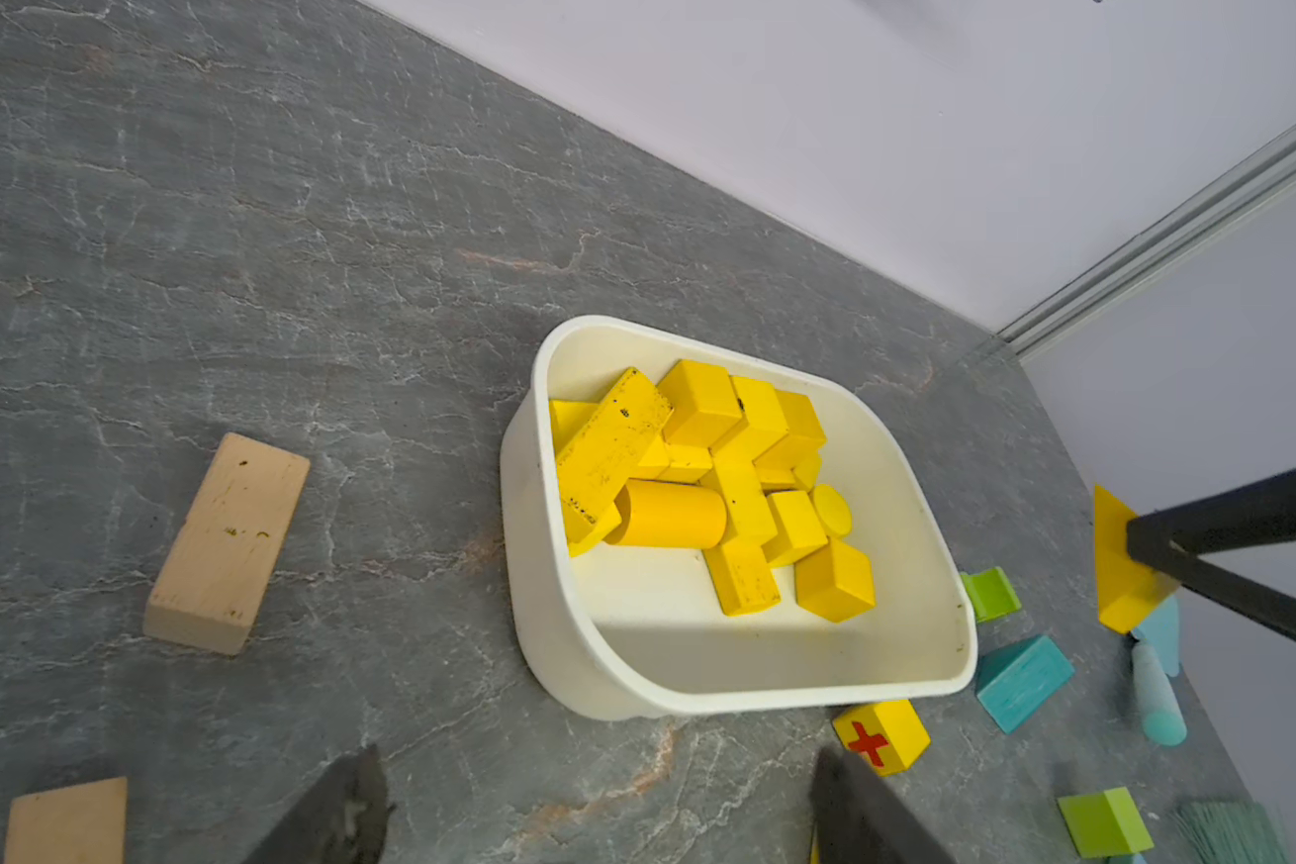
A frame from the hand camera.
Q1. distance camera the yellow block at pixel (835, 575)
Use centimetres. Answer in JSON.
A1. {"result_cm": 35.7}

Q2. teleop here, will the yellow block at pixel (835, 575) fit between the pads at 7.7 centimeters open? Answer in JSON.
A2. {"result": true}

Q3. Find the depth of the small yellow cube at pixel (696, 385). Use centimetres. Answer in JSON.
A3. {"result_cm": 32.8}

